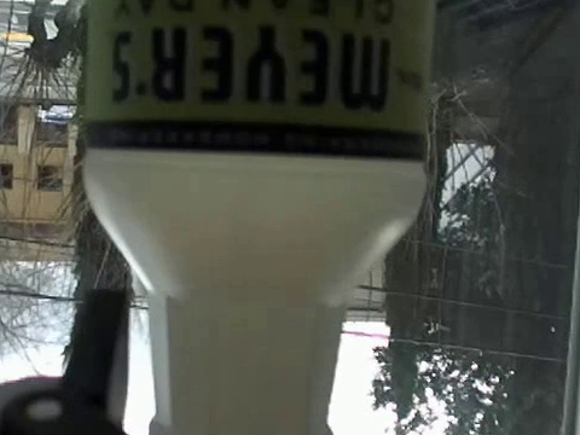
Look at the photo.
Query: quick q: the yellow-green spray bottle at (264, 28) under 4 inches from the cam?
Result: No
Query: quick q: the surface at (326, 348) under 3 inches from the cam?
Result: No
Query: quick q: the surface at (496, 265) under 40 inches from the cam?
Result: Yes
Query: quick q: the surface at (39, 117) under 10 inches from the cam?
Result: No
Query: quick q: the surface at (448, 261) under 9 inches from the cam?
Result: No
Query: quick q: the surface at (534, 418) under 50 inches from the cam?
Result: Yes
